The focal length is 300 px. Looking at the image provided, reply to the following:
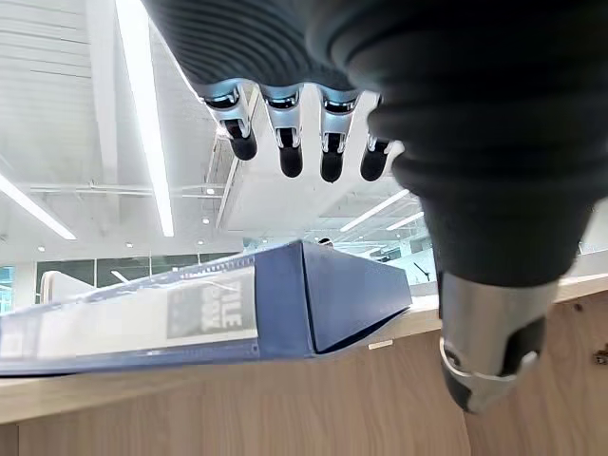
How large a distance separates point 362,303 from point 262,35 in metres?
0.11

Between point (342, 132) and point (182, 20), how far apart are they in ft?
0.39

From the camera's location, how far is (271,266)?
91mm

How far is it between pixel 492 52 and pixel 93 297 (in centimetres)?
15.5

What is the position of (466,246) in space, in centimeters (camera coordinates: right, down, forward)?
(3.3, 0.0, 6.3)

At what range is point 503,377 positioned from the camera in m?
0.08

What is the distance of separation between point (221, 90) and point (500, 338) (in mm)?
111

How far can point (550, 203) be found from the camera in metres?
0.05

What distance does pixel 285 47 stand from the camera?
0.245 feet

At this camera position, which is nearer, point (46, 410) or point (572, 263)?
point (572, 263)

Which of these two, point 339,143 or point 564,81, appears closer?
point 564,81

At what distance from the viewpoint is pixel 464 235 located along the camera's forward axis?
6.2 centimetres

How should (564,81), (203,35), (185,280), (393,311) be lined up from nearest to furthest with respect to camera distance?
(564,81), (203,35), (185,280), (393,311)

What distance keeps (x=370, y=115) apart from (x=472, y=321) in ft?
0.18

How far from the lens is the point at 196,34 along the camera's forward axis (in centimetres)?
7.3

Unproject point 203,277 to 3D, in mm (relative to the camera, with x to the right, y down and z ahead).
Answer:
(-37, 11, 102)

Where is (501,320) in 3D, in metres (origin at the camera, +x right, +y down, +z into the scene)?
(0.042, 0.017, 0.066)

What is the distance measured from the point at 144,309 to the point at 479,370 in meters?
0.11

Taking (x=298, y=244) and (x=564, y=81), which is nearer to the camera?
(x=564, y=81)

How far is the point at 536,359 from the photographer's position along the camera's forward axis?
0.48m

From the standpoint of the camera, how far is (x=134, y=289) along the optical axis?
4.61 inches

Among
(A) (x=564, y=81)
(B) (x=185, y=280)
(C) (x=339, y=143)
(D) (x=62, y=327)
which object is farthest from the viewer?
(C) (x=339, y=143)

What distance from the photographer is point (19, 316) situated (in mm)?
152
